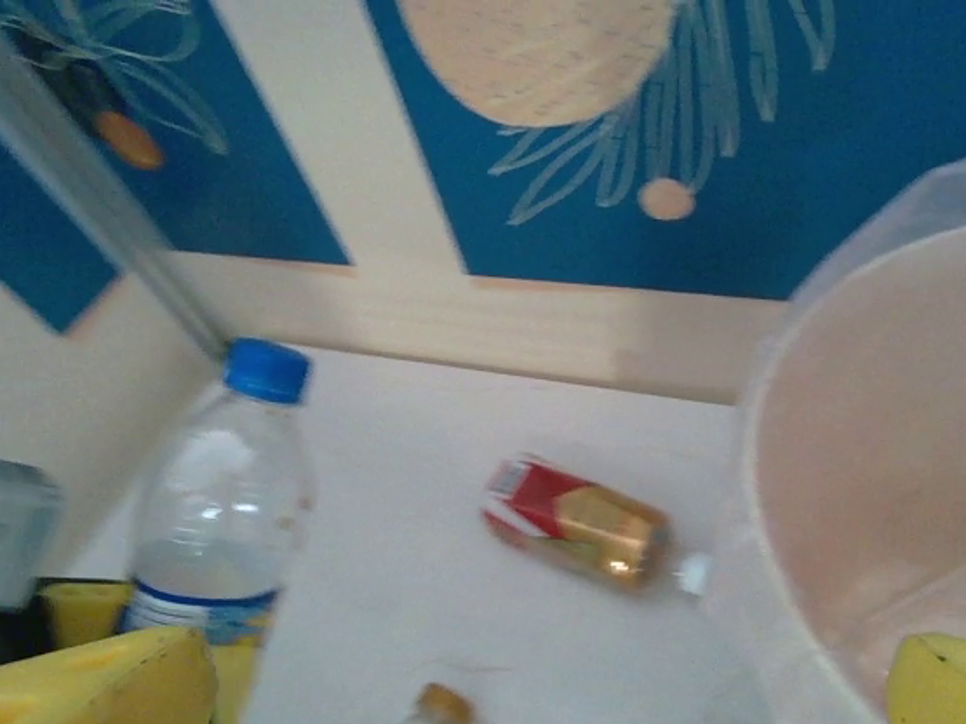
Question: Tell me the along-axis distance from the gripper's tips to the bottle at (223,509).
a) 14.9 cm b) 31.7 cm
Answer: a

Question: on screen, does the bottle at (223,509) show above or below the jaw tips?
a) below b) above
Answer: b

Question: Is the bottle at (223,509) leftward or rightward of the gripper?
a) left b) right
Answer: a

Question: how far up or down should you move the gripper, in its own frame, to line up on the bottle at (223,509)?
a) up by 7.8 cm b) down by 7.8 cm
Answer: b

